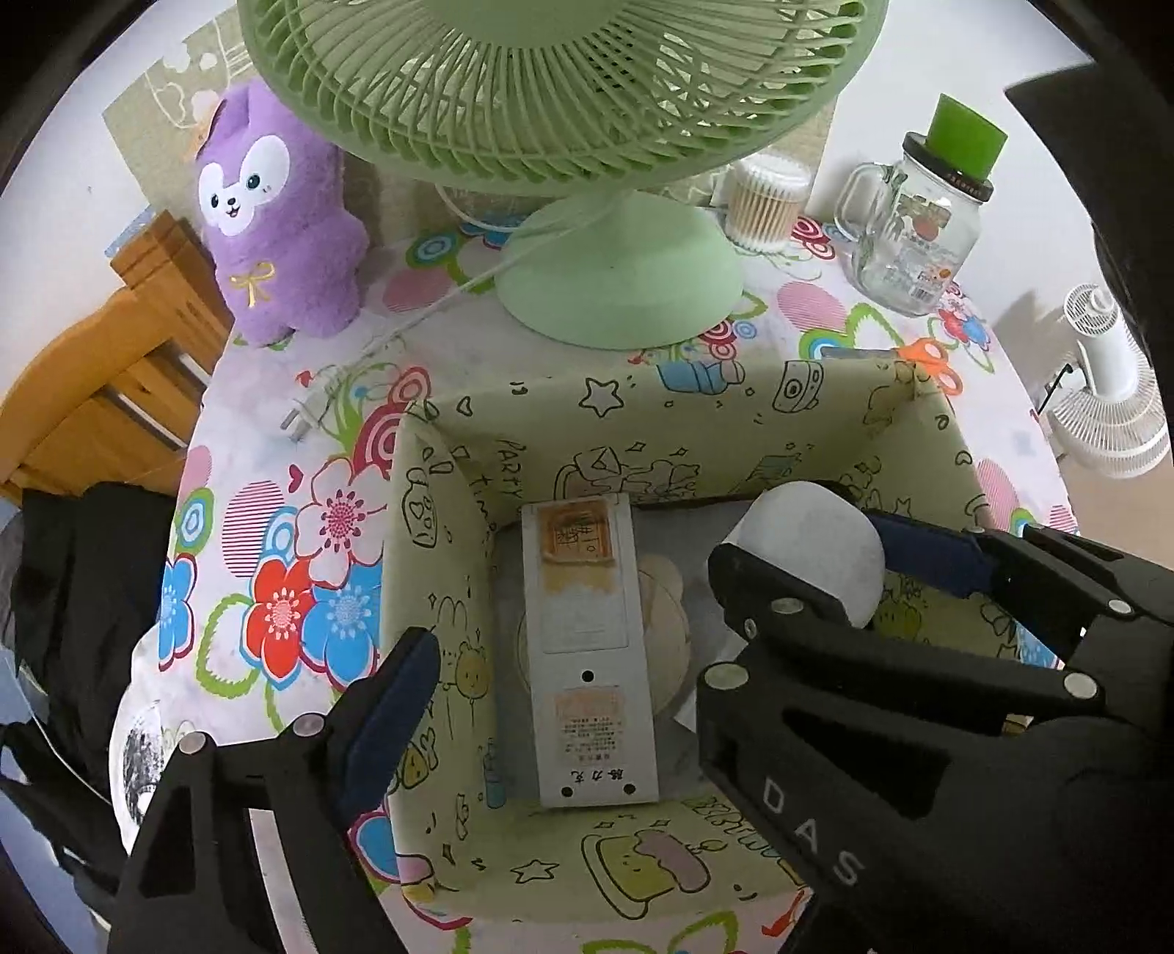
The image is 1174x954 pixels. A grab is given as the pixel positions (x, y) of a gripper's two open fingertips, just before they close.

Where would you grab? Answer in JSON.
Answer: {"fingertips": [[285, 411], [345, 418]]}

